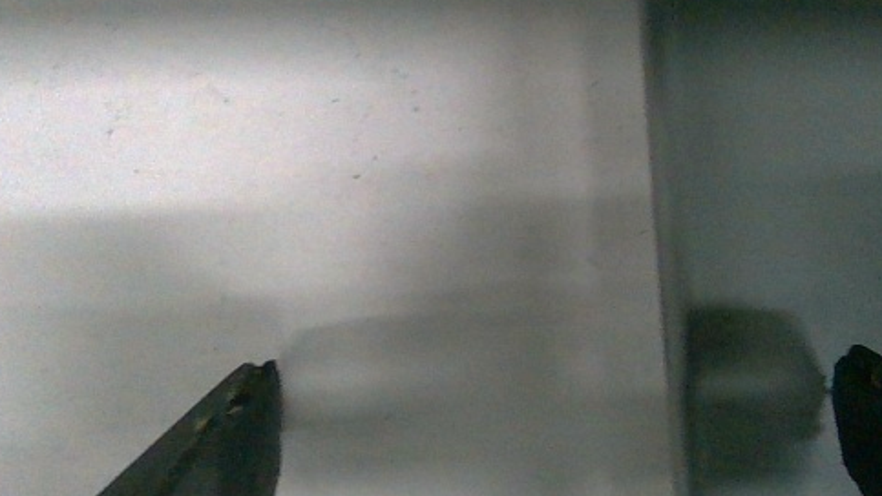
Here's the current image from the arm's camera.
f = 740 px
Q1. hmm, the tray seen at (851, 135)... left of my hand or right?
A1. right

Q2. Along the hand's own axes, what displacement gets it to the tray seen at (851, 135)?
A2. right: 4.5 cm / up: 2.7 cm / forward: 2.4 cm

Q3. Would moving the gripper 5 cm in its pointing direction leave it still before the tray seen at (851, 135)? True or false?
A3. false

